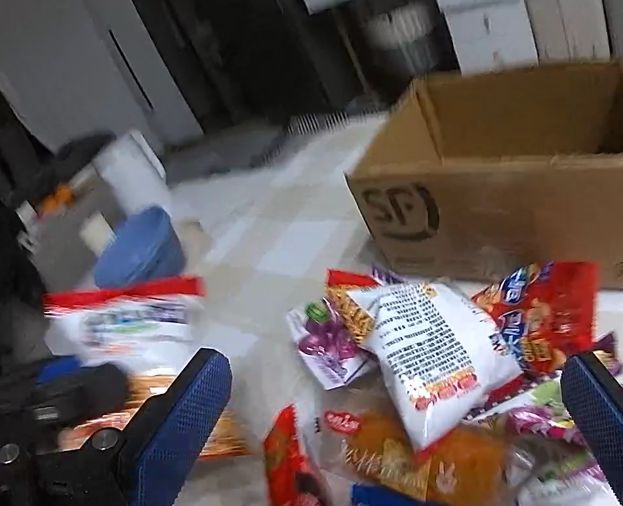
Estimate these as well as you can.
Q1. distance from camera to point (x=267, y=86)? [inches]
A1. Roughly 89.0in.

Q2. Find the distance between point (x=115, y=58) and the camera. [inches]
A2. The camera is 112.3in from point (x=115, y=58).

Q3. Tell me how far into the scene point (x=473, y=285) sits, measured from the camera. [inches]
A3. Its depth is about 10.5in.

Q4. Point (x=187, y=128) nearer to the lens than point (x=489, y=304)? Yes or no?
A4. no

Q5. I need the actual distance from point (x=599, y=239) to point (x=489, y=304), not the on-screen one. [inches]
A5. 2.9in

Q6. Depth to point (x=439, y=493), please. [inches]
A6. It's about 6.3in away.

